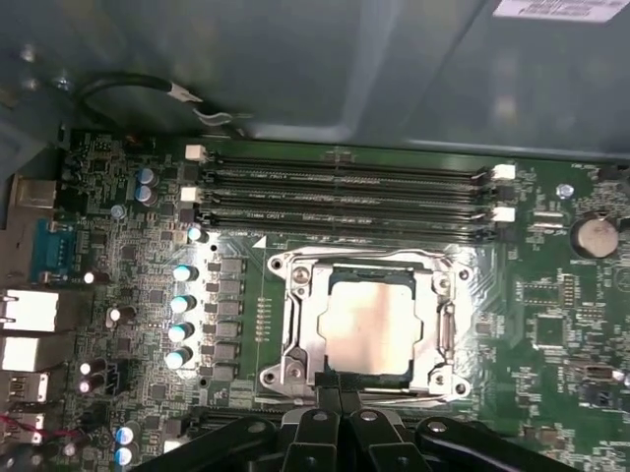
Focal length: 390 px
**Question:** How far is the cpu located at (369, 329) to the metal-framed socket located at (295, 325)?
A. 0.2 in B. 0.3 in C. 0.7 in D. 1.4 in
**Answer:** D

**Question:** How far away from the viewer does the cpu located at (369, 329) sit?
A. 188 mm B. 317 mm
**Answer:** A

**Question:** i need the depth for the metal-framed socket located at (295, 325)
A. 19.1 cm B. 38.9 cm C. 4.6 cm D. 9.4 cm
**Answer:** A

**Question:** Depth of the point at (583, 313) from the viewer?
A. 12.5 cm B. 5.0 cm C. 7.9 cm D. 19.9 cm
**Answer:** D

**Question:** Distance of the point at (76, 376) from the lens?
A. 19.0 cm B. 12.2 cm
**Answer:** A

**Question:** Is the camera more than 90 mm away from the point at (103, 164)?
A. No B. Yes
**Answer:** B

